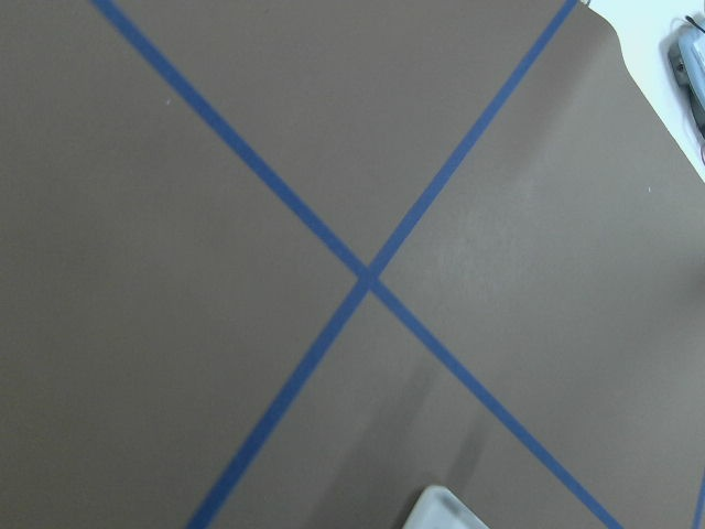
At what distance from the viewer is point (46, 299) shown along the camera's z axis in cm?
24.3

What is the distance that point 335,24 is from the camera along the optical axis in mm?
357

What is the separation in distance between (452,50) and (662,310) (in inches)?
12.80

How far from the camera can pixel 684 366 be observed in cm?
50.6

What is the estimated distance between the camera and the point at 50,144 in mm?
255

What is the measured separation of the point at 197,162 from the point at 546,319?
294 millimetres

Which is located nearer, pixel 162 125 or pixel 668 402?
pixel 162 125

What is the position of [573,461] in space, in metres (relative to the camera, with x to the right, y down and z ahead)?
(0.174, 0.153, 0.404)

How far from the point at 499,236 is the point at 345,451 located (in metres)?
0.20

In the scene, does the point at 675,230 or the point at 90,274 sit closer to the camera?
the point at 90,274

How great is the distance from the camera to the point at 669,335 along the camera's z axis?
0.50 metres

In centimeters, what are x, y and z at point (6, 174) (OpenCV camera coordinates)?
(-16.6, -4.4, 24.3)

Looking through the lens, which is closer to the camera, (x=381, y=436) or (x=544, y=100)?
(x=381, y=436)

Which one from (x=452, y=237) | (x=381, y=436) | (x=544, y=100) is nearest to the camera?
(x=381, y=436)

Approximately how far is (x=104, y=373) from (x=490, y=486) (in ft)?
0.86

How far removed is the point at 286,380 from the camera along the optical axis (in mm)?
296

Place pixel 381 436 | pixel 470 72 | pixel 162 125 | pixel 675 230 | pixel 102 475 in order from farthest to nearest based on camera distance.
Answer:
1. pixel 675 230
2. pixel 470 72
3. pixel 381 436
4. pixel 162 125
5. pixel 102 475

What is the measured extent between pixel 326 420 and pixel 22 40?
25.9cm

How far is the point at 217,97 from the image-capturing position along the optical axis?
304 mm

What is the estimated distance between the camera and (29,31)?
0.846 feet

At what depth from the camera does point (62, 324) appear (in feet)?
0.80

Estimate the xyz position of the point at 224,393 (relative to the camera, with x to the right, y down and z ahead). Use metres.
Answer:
(-0.070, 0.068, 0.277)

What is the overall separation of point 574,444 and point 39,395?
0.37m
